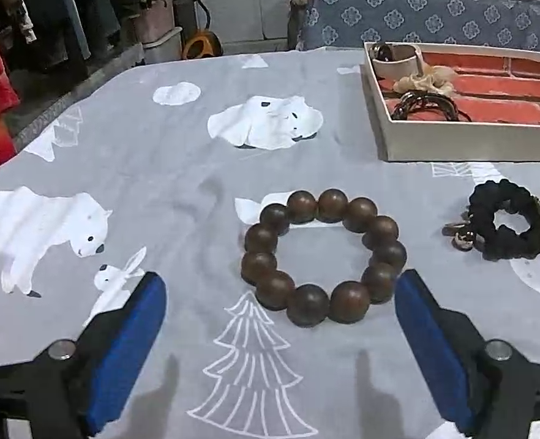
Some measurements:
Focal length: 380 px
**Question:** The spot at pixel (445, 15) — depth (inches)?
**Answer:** Around 50.0 in

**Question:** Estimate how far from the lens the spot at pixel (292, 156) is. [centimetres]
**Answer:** Around 29.8 cm

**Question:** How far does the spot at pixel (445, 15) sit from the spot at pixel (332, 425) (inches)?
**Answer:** Around 63.7 in

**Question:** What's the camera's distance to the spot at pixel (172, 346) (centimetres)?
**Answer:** Around 17.2 cm

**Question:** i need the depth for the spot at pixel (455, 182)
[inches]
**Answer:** Around 9.9 in

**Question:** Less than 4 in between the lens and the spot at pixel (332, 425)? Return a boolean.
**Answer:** False

